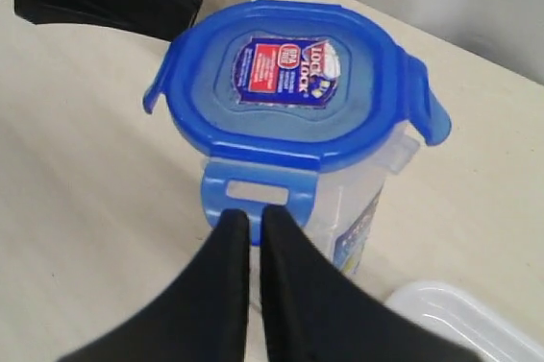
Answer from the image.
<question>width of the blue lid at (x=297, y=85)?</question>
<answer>The real-world width of the blue lid at (x=297, y=85) is close to 3.5 in.</answer>
